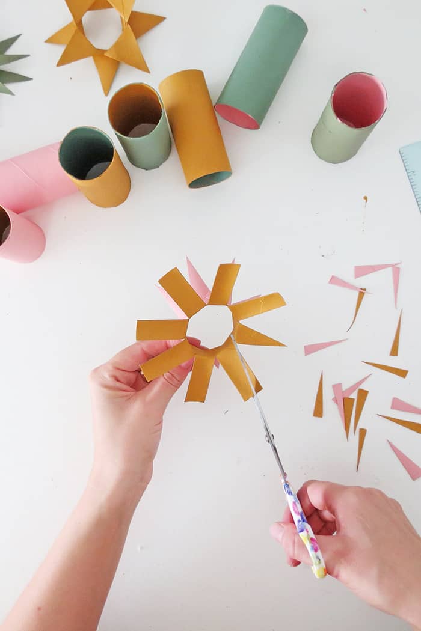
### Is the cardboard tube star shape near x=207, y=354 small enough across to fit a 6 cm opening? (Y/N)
N

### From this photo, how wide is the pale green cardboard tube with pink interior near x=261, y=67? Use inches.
1.5 in

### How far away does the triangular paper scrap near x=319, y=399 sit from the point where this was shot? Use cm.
47.2 cm

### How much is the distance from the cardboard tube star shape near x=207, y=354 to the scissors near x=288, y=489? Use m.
0.108 m

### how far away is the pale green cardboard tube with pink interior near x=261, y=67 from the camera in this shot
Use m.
0.478 m

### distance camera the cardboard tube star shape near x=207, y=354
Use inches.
17.4 in

